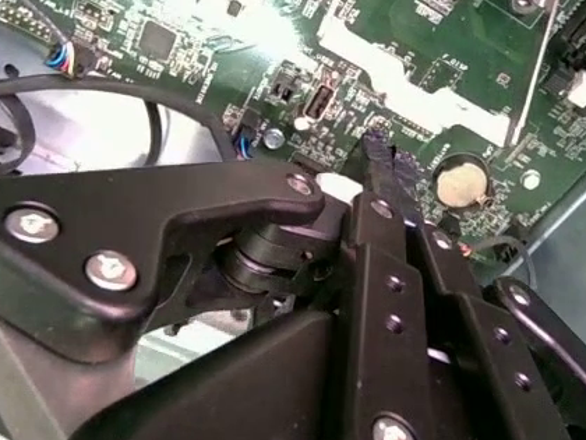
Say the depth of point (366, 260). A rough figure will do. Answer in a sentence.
In camera coordinates, point (366, 260) has a depth of 4 in.
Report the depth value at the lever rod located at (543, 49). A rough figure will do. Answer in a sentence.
The depth of the lever rod located at (543, 49) is 7 in.
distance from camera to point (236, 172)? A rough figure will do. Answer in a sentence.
Relative to the camera, point (236, 172) sits at a depth of 4 in.
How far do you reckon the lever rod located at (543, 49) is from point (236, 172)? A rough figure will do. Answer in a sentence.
The lever rod located at (543, 49) and point (236, 172) sit about 5 in from each other.
